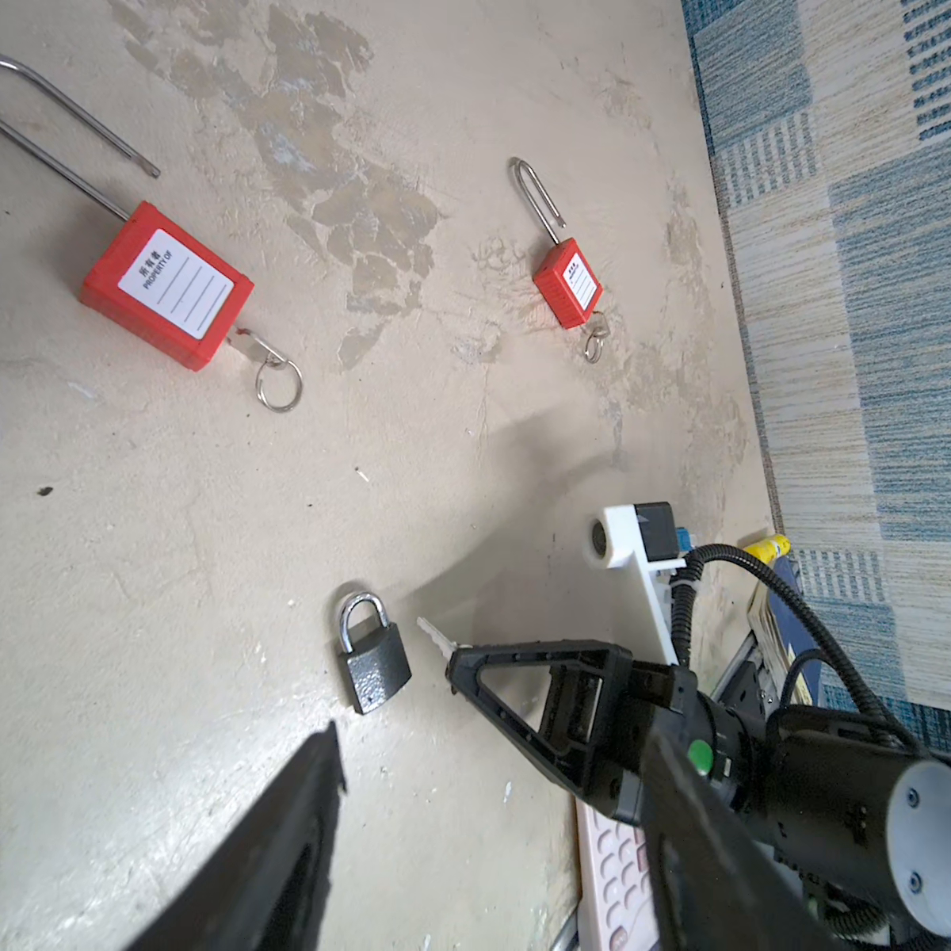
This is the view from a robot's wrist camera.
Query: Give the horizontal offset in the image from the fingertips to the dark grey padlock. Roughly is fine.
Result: 6 cm left
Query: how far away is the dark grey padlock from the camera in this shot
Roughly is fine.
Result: 26 cm
